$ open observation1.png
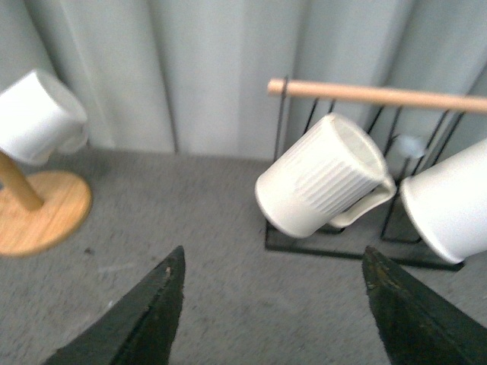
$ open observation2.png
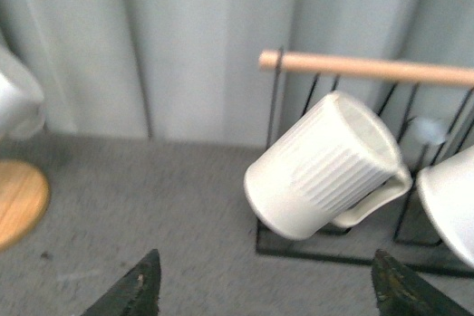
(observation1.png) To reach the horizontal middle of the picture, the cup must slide left.
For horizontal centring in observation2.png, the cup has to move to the left.
